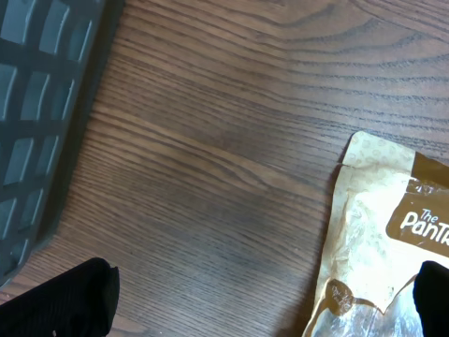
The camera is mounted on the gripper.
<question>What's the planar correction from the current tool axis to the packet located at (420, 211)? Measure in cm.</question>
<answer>right 10.8 centimetres, down 4.0 centimetres</answer>
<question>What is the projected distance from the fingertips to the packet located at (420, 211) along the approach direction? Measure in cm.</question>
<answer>9.7 centimetres</answer>
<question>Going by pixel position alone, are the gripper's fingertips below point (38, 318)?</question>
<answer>no</answer>
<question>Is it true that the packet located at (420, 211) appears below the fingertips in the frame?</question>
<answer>no</answer>
